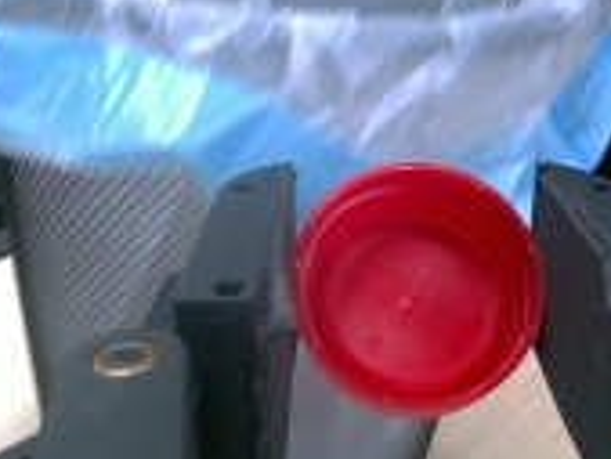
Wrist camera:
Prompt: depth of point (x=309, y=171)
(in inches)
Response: Depth: 7.1 inches.

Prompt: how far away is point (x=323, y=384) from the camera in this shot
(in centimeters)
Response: It's 28.9 centimeters away.

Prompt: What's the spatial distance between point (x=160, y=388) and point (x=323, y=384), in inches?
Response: Best guess: 9.0 inches.

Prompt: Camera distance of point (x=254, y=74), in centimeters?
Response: I'd estimate 17.9 centimeters.

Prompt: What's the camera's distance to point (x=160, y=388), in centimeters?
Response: 6.6 centimeters.

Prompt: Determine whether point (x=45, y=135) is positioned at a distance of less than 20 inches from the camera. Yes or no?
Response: yes

